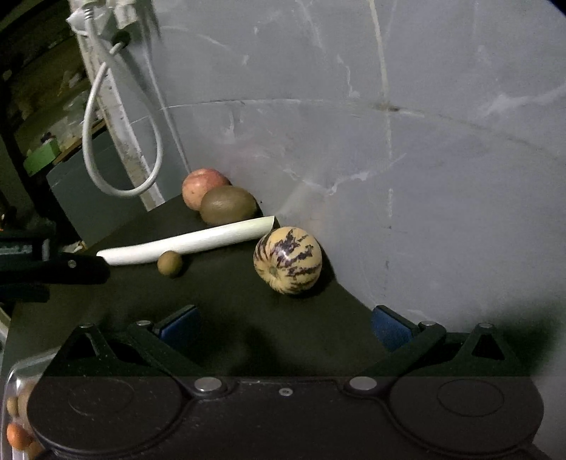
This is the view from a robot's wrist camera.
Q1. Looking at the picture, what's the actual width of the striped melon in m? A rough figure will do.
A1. 0.05

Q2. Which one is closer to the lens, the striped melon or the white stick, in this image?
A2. striped melon

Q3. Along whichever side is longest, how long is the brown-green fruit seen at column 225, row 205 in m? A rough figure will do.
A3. 0.06

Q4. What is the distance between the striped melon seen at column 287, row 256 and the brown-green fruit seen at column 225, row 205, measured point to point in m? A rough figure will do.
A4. 0.12

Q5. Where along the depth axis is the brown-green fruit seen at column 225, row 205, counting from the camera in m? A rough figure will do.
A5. 0.28

